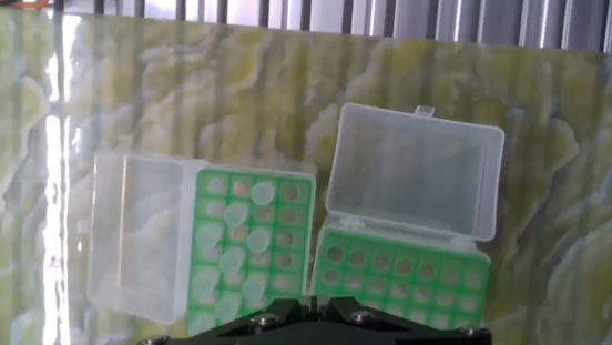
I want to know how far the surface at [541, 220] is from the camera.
Around 478 millimeters.

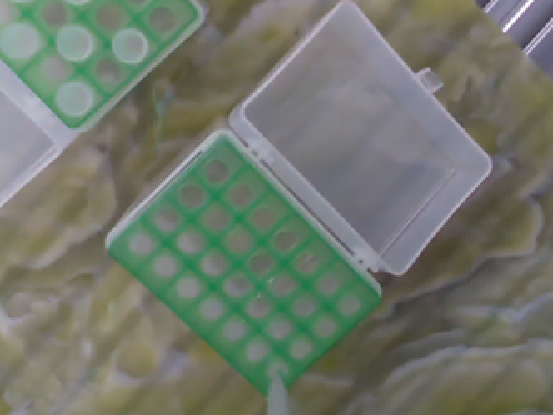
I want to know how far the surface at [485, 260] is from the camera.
Around 538 millimeters.

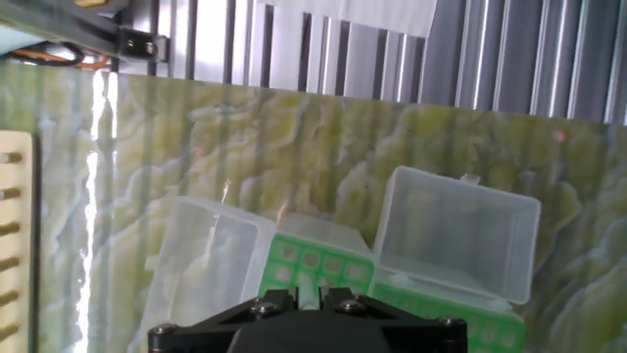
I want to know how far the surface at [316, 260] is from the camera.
Around 342 millimeters.

